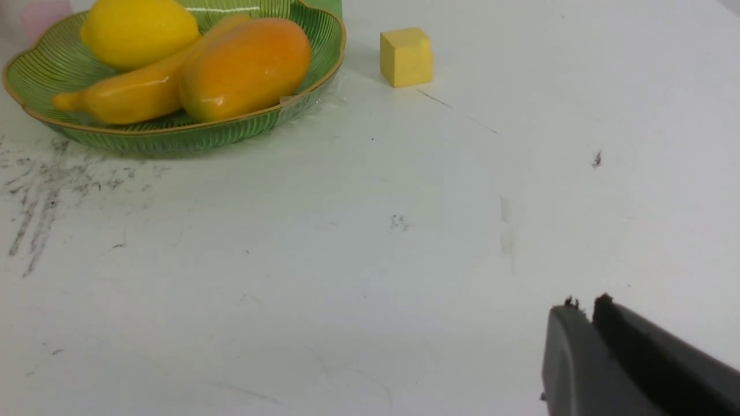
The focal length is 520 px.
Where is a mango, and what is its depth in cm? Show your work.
Position in the image: (247, 71)
Endpoints: (180, 98), (309, 43)
Apparent size = √((309 − 180)² + (98 − 43)²) = 140 px
True size ≈ 10.6 cm
Depth = focal length × true size ÷ apparent size = 520 × 10.6 ÷ 140 = 39.4 cm
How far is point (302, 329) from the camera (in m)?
0.260
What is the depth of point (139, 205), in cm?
32.9
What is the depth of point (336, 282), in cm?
28.2
